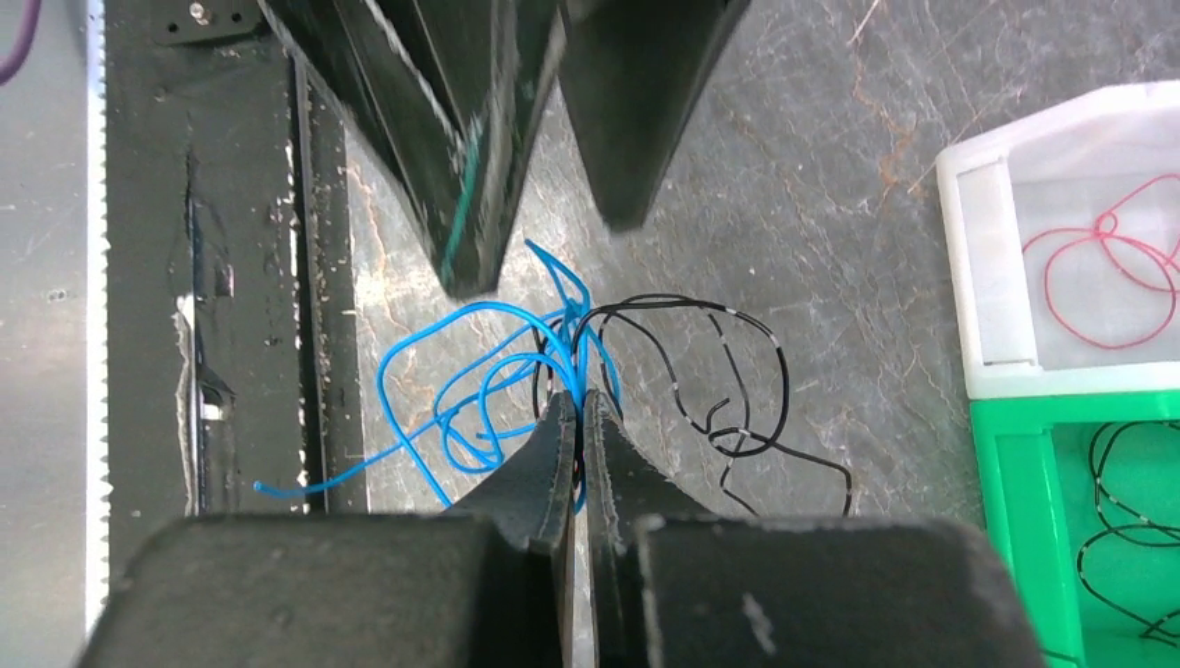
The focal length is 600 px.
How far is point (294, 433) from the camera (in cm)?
32.9
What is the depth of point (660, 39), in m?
0.173
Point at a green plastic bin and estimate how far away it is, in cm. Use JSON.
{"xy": [1034, 432], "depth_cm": 25.0}
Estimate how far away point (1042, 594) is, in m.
0.249
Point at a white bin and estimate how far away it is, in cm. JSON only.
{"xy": [1079, 337], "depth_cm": 29.7}
